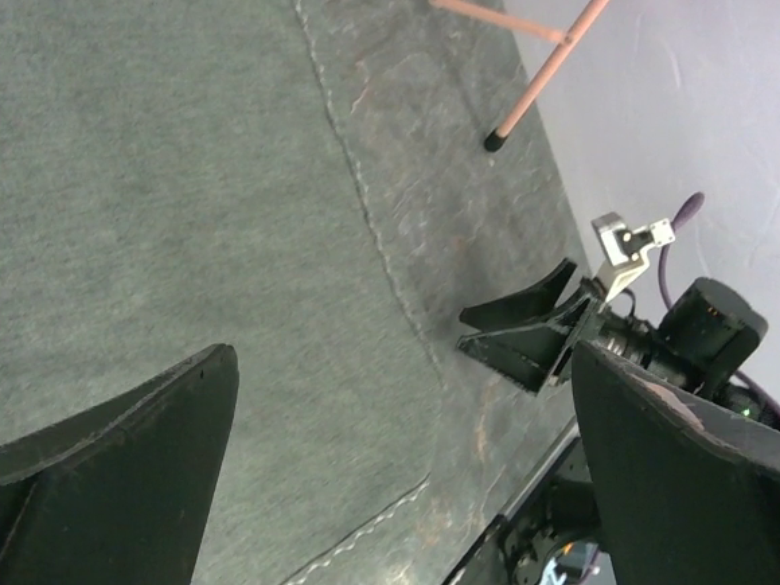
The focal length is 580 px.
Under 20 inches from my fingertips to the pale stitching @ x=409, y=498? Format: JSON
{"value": true}

